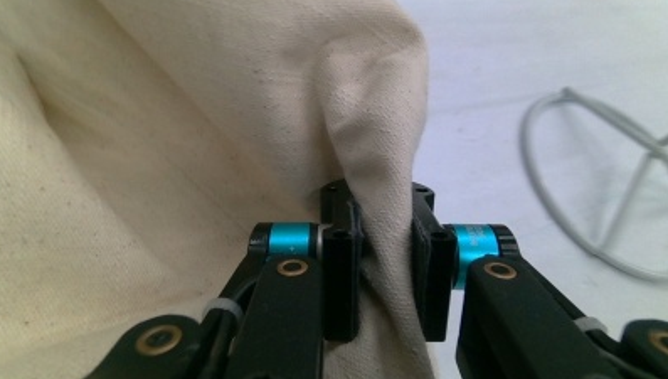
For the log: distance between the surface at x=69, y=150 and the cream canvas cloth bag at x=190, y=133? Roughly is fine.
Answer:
0.05 metres
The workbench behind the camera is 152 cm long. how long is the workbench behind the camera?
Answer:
152 cm
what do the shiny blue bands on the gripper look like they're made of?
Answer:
Looks like coloured metal
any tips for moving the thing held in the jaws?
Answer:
Keep a firm pinch on the fold and lift slowly so it doesn't slip out.
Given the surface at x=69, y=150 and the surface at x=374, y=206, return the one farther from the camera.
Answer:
the surface at x=69, y=150
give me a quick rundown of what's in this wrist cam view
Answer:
A black two-jaw gripper with teal accents is pinching a fold of cream fabric that fills most of the left side. On the right there's a white surface with a loop of thin grey cable lying on it.
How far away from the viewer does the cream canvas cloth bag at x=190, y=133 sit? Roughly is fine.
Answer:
0.16 metres
